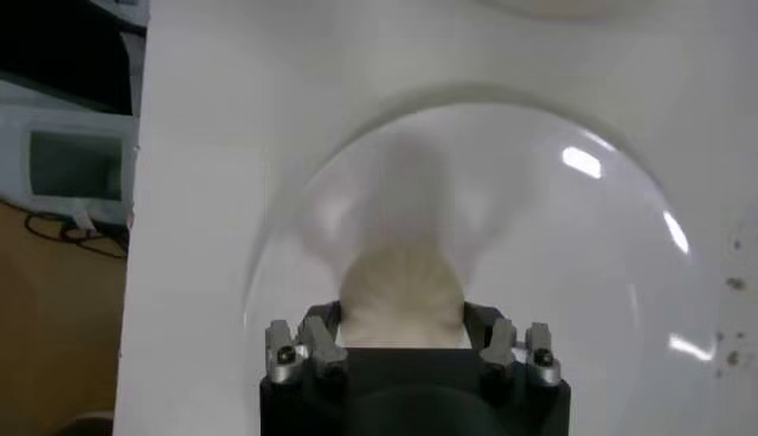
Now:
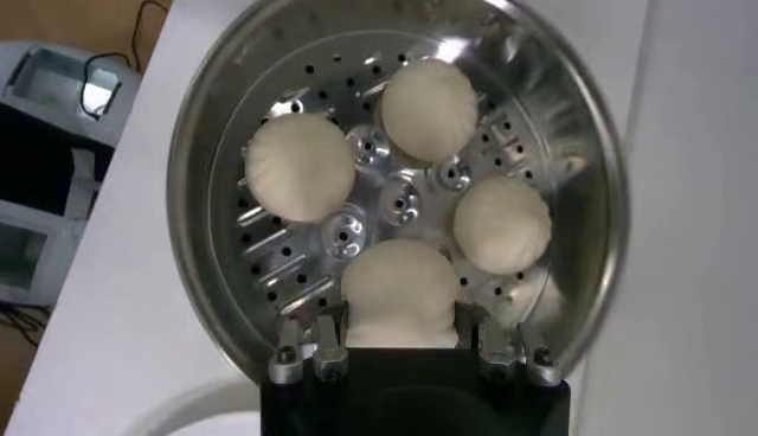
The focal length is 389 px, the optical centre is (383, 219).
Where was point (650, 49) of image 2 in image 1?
out of view
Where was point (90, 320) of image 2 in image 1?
[196, 41]
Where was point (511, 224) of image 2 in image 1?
out of view
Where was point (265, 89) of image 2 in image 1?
out of view
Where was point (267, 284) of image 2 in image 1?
out of view
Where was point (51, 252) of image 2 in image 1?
[131, 160]
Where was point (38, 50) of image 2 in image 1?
out of view
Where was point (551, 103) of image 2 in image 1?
out of view
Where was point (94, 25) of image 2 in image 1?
out of view
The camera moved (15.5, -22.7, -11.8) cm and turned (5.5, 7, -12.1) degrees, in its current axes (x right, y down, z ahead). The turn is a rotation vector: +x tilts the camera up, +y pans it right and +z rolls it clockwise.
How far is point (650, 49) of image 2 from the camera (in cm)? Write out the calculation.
In image 1: out of view, so can't triangulate
Depth by eye ≈ 54.2 cm
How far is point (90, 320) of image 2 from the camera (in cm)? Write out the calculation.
In image 1: (196, 41)
Lens distortion: small
With the camera's turn undone = (196, 41) rotated by (-5.5, -7, 12.1) degrees = (184, 35)
Disparity in y = 35 - 320 = -285 px
Pixels from centre = 35 - 219 = -184 px
Depth = (focal length · move down - pixels from centre · move ahead) / disparity = (389 · (-22.7) - (-184) · (-11.8)) / (-285) = (-8830.3 - 2171.2) / (-285) = -11001.5 / (-285) = 38.6 cm
